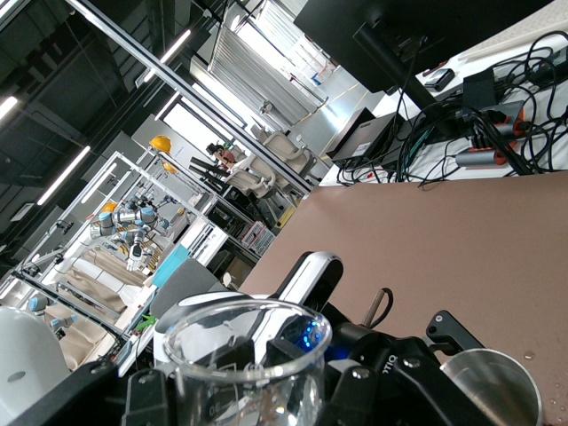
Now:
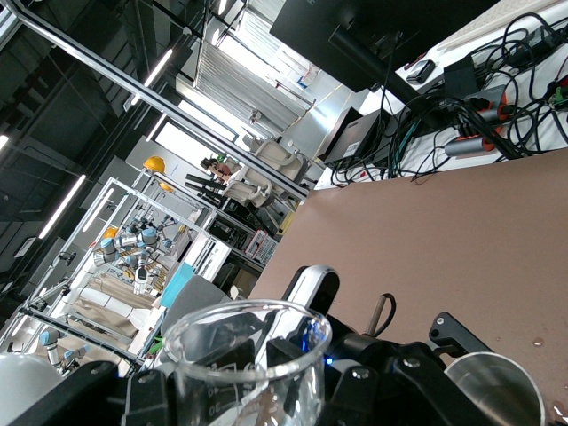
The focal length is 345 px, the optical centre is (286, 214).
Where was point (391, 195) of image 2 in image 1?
[397, 199]
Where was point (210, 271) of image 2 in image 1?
[205, 255]
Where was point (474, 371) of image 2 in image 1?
[472, 366]
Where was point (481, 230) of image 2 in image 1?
[484, 241]
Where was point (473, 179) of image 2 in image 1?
[481, 191]
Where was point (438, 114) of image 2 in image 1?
[453, 123]
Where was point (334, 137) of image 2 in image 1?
[344, 135]
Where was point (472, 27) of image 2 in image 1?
[496, 40]
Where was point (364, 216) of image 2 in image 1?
[367, 217]
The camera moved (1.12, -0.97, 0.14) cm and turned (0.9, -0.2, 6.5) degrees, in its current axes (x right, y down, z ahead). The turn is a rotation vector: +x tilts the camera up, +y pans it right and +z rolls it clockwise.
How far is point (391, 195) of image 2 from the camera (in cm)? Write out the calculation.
In image 1: (397, 199)
Lens distortion: small
Corrected for the turn = (397, 199) rotated by (-0.9, 0.2, -6.5) degrees = (396, 192)
Disparity in x = 396 − 391 = 5 px, too small to triangulate
Depth ≈ 82.0 cm
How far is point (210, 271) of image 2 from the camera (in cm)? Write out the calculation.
In image 1: (205, 255)
Lens distortion: small
Corrected for the turn = (205, 255) rotated by (-0.9, 0.2, -6.5) degrees = (212, 269)
Disparity in x = 212 − 210 = 2 px, too small to triangulate
Depth ≈ 244.4 cm
